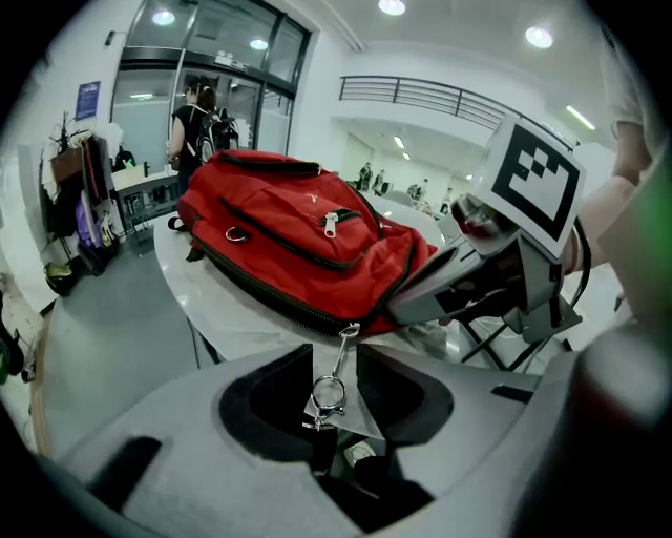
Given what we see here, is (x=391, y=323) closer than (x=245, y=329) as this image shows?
No

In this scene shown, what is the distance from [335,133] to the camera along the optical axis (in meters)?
3.803

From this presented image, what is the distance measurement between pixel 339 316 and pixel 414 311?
2.63 inches

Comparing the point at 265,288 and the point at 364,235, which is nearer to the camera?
the point at 265,288

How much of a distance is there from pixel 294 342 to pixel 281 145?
435.3 cm

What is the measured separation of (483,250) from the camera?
0.298ft

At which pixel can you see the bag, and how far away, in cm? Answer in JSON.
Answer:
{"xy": [305, 243], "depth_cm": 17.6}

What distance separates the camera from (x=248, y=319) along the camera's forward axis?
0.135 m

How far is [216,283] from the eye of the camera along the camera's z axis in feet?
0.522

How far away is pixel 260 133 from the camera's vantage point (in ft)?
8.283

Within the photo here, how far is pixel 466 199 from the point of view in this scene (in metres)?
0.118

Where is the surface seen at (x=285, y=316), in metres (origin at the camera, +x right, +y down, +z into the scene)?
(-0.048, 0.046, 0.144)

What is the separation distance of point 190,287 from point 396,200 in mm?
1551

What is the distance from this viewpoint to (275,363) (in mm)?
76

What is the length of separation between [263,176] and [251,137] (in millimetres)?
3622

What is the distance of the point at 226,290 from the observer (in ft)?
0.507

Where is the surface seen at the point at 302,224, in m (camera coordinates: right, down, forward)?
(-0.039, -0.053, 0.185)

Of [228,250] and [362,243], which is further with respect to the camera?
[362,243]

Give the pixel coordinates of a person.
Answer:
(200, 116)
